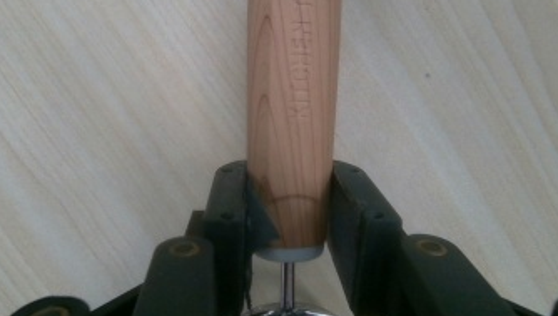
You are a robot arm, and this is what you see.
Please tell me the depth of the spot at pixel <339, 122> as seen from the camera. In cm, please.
13.7 centimetres
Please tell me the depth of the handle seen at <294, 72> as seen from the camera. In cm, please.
8.7 centimetres
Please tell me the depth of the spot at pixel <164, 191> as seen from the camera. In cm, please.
13.1 centimetres
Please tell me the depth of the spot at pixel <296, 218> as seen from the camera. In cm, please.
9.2 centimetres
